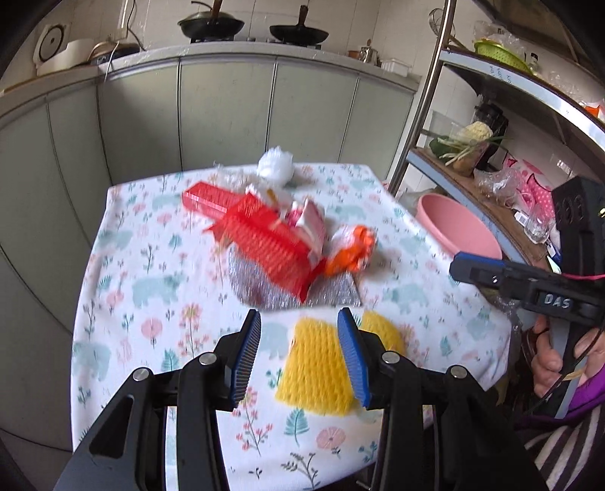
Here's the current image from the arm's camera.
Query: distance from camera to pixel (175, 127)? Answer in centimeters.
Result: 76.8cm
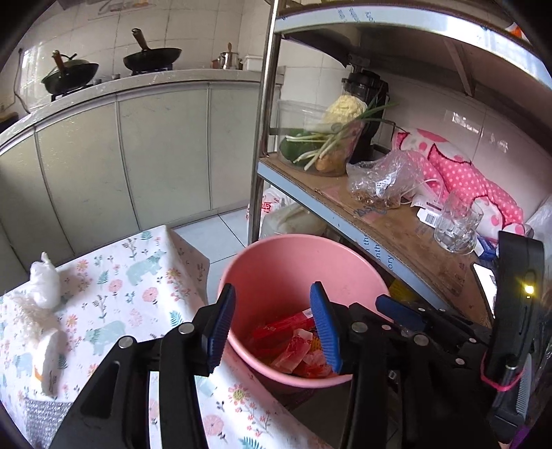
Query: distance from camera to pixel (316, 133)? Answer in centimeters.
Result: 42.1cm
